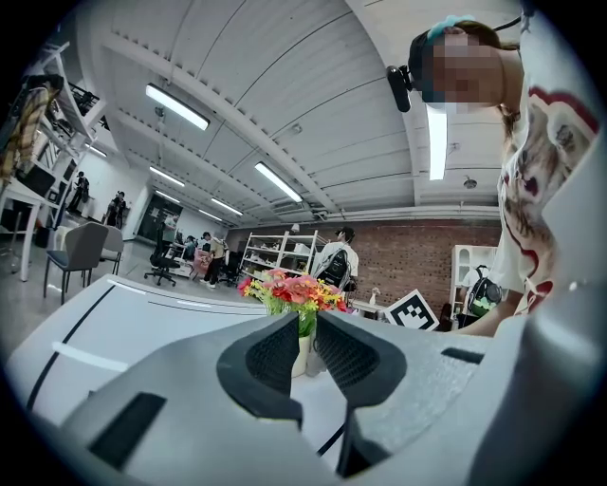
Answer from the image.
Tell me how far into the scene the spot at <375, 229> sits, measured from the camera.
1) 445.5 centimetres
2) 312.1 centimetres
2)
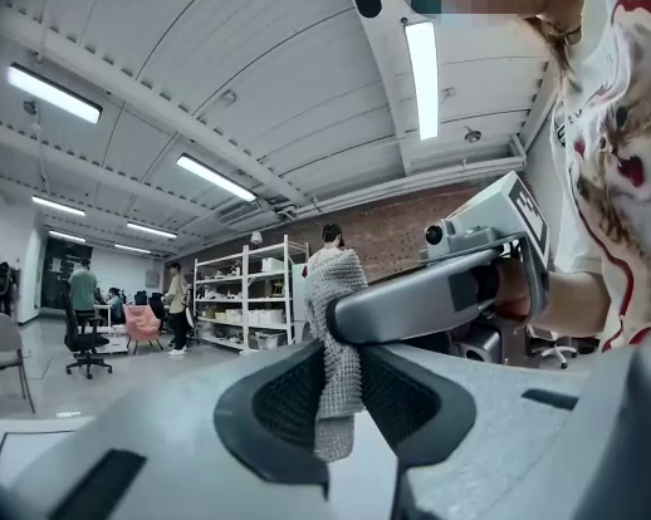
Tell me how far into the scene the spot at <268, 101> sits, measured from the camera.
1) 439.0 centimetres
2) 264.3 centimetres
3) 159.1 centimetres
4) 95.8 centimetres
3)
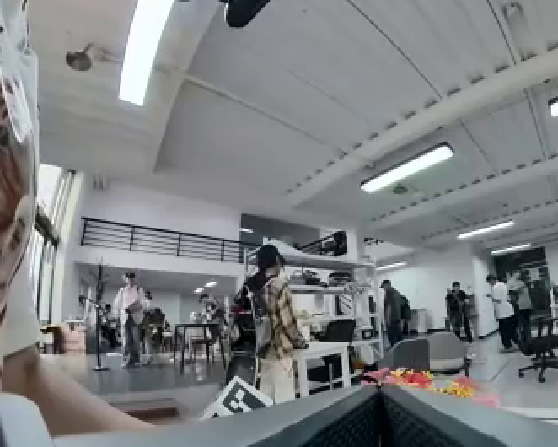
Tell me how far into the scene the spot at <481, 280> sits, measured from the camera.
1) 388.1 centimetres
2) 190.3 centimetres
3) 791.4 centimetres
1)
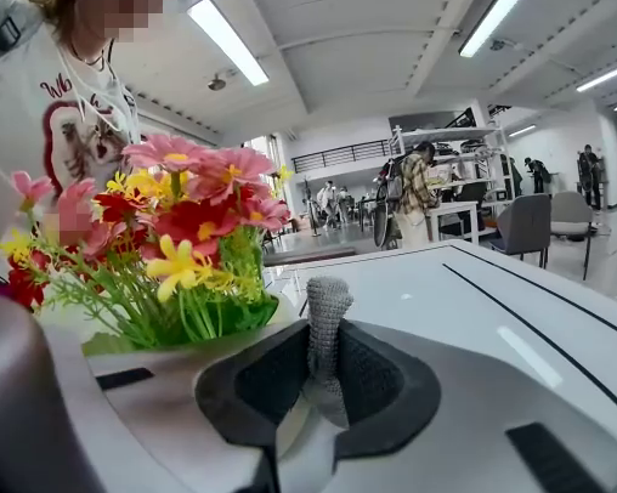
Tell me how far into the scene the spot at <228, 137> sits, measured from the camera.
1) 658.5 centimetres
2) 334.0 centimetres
2)
